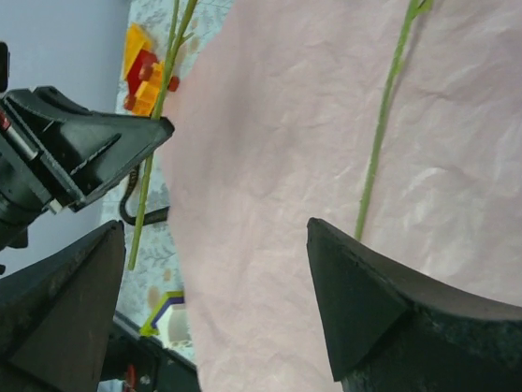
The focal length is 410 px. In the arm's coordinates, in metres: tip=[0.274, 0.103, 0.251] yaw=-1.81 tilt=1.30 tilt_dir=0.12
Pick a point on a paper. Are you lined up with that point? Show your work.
Paper: pixel (490, 214)
Where the gripper would land if it went straight down: (479, 248)
Gap right in the picture: about 0.012 m
Gap up in the picture: about 0.023 m
Picture right, in the arm's axes = (cos(yaw), sin(yaw)) = (cos(-1.81), sin(-1.81)) = (-0.237, -0.972)
Picture up, in the arm's axes = (-sin(yaw), cos(yaw)) = (0.972, -0.237)
Move = gap right * picture right + gap up * picture up = 0.012 * (-0.237, -0.972) + 0.023 * (0.972, -0.237) = (0.020, -0.017) m
Target = tip + move = (0.274, 0.103) + (0.020, -0.017) = (0.294, 0.086) m
Distance to move = sqrt(0.020^2 + (-0.017)^2) = 0.026 m
Lined up (within 0.02 m)? 0.026 >= 0.02, so no
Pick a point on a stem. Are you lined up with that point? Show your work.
Stem: pixel (413, 7)
Where the gripper would land if it went straight down: (479, 248)
Gap right in the picture: about -0.012 m
Gap up in the picture: about 0.201 m
Picture right, in the arm's axes = (cos(yaw), sin(yaw)) = (cos(-1.81), sin(-1.81)) = (-0.237, -0.972)
Picture up, in the arm's axes = (-sin(yaw), cos(yaw)) = (0.972, -0.237)
Move = gap right * picture right + gap up * picture up = -0.012 * (-0.237, -0.972) + 0.201 * (0.972, -0.237) = (0.198, -0.036) m
Target = tip + move = (0.274, 0.103) + (0.198, -0.036) = (0.472, 0.067) m
Distance to move = sqrt(0.198^2 + (-0.036)^2) = 0.201 m
Lined up (within 0.02 m)? 0.201 >= 0.02, so no
